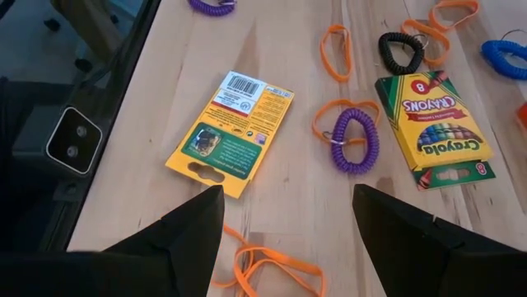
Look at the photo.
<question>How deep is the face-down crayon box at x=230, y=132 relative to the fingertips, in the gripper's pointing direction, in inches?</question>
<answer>About 5.1 in.</answer>
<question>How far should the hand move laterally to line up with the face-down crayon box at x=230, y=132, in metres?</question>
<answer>0.045 m to the left.</answer>
